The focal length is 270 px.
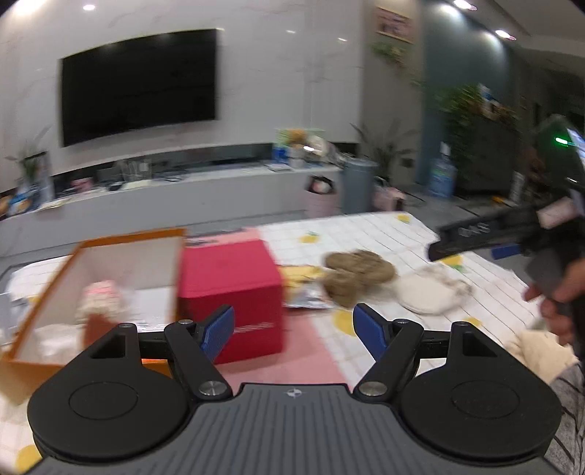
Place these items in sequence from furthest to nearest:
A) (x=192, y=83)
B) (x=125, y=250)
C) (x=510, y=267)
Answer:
(x=192, y=83), (x=510, y=267), (x=125, y=250)

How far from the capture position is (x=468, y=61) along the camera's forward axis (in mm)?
2110

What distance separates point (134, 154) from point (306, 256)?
5.444 ft

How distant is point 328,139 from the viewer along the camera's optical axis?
2.047 meters

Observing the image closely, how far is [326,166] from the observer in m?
1.957

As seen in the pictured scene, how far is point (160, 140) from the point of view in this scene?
1.623 metres

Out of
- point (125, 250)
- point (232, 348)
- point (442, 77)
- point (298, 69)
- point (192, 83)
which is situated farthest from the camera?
point (442, 77)

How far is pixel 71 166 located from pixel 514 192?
4.678 metres

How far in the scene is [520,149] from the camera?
2.559 meters

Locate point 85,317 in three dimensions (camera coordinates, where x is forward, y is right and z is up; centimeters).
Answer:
(30.8, -31.0, -11.0)

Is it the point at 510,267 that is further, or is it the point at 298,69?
the point at 298,69

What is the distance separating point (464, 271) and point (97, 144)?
2110mm

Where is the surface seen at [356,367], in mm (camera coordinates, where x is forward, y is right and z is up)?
(314, 78, -156)

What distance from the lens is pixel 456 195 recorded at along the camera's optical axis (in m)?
2.566

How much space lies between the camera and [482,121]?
7.119ft

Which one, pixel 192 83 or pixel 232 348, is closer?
pixel 232 348

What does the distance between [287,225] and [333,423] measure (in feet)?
2.157

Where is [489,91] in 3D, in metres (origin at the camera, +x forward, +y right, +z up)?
(2.202, 2.264, 1.772)

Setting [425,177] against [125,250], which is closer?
[125,250]

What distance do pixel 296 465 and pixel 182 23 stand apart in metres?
2.107

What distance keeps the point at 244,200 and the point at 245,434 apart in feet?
5.821

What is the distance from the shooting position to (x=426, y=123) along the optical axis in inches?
89.04

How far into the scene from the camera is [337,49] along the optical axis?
5.672 feet
